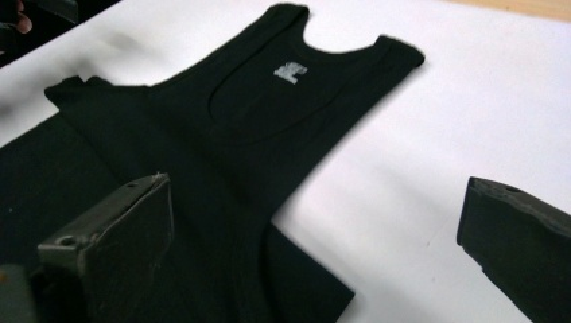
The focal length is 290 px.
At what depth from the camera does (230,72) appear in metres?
0.311

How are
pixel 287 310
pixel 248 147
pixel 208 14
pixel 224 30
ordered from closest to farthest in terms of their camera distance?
1. pixel 287 310
2. pixel 248 147
3. pixel 224 30
4. pixel 208 14

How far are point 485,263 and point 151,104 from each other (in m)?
0.312

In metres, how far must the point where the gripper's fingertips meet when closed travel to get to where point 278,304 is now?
0.095

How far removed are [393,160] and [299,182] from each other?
69 millimetres

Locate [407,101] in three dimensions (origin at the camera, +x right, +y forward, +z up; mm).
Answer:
(100, 238, 49)

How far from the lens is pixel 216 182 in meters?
0.228

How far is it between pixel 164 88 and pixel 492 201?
1.049 ft

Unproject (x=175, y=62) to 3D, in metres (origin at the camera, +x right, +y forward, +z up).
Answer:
(-0.132, 0.351, 0.119)

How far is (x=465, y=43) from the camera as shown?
262 millimetres

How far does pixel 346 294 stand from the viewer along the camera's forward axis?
163 mm

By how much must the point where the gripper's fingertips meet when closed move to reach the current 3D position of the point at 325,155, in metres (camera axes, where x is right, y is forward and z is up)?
(0.022, 0.111, 0.011)

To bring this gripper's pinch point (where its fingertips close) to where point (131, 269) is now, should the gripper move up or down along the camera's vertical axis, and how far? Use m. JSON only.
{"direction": "down", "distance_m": 0.019}

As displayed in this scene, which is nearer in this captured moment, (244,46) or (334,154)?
(334,154)

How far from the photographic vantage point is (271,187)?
8.46 inches

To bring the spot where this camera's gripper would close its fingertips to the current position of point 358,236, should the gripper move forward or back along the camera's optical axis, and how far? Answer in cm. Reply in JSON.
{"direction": "forward", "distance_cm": 7.0}

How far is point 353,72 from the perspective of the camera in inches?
10.54

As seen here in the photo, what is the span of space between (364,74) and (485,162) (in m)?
0.121

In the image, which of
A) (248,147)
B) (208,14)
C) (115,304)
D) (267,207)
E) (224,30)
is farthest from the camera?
(208,14)

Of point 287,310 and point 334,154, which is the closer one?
point 287,310

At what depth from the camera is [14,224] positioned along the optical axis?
254mm

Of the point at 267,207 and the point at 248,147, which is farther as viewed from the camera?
the point at 248,147

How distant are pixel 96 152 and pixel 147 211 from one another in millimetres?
257

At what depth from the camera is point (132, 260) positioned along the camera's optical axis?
0.227ft

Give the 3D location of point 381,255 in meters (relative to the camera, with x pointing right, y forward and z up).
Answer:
(0.057, 0.174, -0.056)

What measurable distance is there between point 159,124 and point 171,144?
3.6cm

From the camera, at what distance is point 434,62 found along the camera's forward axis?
25.7cm
